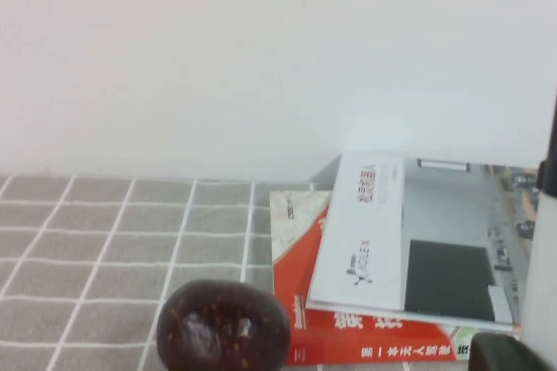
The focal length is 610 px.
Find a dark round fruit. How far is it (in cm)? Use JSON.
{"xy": [222, 339], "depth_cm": 29.4}
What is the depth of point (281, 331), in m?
0.316
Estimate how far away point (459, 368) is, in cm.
35.1
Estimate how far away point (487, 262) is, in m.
0.404
